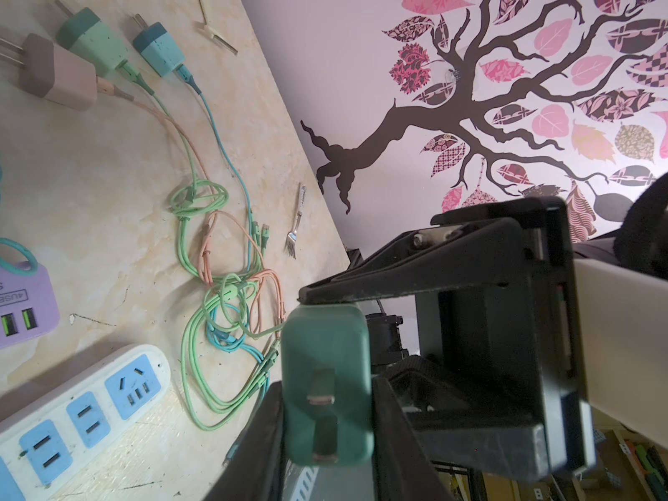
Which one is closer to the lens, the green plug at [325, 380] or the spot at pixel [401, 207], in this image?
The green plug at [325, 380] is nearer.
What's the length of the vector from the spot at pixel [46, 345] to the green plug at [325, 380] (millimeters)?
Around 252 mm.
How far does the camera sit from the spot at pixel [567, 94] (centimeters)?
Roughly 52.9 cm from the viewpoint.
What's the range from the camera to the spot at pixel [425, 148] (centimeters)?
Roughly 64.2 cm.
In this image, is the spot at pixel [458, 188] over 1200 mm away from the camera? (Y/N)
N
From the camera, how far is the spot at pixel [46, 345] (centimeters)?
Its depth is about 20.7 cm.
